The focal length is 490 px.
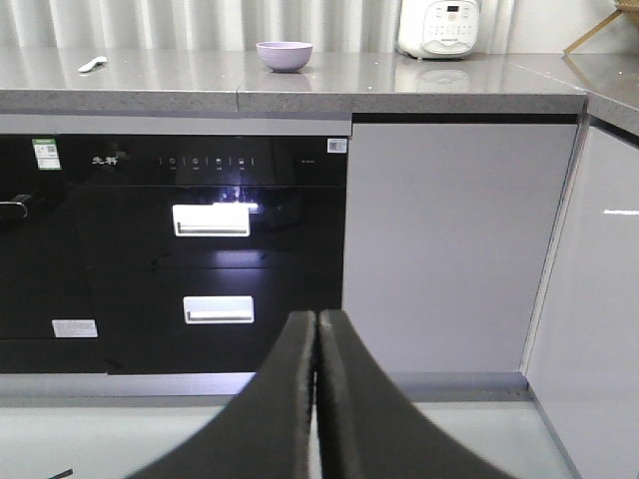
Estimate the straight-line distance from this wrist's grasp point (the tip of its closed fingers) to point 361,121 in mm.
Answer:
908

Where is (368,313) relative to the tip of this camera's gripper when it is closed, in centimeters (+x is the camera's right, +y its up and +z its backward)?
(12.0, -19.0, -108.4)

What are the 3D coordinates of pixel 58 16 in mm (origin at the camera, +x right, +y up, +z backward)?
(-775, 617, -1484)

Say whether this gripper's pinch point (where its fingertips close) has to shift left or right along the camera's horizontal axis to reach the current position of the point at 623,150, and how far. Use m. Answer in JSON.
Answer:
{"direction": "right", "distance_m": 0.529}

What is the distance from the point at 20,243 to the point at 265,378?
47.07 inches

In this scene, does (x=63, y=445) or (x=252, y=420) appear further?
(x=63, y=445)

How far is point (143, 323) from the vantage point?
120.2 cm

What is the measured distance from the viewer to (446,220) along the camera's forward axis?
1.09 metres

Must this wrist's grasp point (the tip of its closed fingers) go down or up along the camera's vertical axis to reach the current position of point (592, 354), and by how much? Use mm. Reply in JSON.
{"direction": "down", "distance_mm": 225}

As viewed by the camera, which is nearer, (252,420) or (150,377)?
(252,420)

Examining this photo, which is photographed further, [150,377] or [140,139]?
[150,377]

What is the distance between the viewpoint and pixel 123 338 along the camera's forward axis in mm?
1220

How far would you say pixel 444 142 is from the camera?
1.01 m

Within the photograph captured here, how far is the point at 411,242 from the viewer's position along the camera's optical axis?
1117mm

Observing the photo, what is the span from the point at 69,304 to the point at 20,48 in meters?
0.82

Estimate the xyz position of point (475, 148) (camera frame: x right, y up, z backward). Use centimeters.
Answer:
(32.0, 15.5, -101.9)

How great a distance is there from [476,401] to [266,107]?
94.8cm

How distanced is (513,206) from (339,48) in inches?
31.09

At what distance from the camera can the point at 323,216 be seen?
1.09 m

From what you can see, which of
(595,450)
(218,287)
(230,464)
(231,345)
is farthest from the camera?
(231,345)

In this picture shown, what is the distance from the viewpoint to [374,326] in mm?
1222

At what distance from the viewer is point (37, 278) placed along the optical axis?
1.13 metres

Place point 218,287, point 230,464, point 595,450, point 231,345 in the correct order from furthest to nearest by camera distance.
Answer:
point 231,345 > point 218,287 > point 595,450 > point 230,464

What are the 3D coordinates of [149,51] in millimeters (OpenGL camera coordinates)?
(-494, 501, -1449)

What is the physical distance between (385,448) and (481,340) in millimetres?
1276

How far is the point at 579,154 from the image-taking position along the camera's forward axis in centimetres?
101.4

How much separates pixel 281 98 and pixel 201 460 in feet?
3.08
